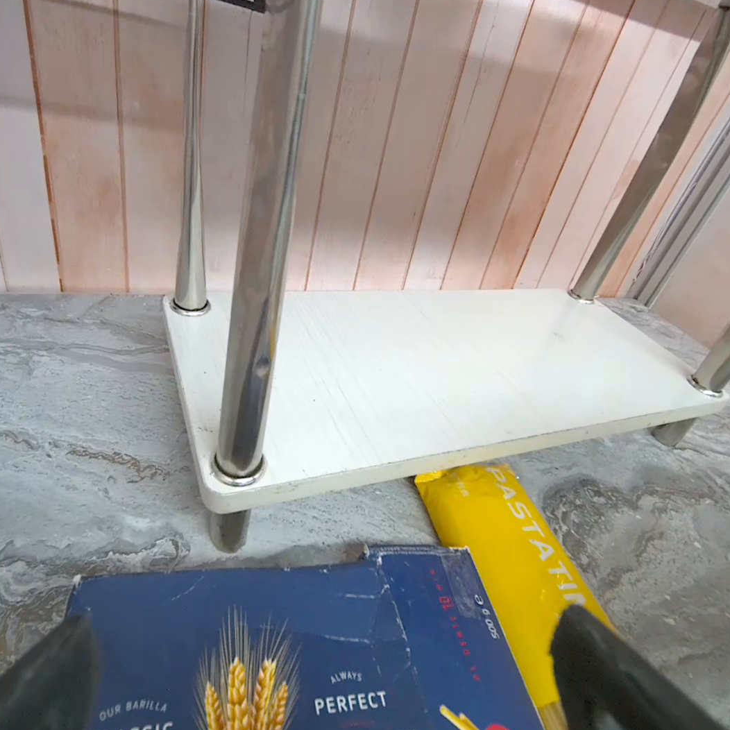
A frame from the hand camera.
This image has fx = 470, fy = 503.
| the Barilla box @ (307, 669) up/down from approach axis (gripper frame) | 92 millimetres down |
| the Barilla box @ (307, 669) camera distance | 180 millimetres |
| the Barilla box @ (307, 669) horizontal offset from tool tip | 7 millimetres to the left |
